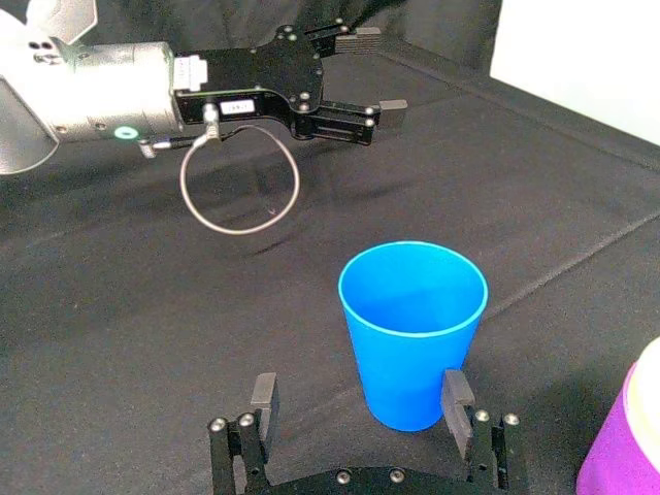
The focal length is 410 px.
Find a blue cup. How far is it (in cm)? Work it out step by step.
Location: (414, 298)
Opposite edges: (368, 405), (431, 245)
Size in pixels = sqrt((431 - 368)^2 + (405 - 245)^2) = 172 px
Actual size ≈ 9.2 cm
Depth = focal length * actual size / size in pixels = 410 * 9.2 / 172 = 21.9 cm
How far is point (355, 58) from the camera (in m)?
0.624
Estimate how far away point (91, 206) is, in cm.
38.9
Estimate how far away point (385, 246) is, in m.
0.200
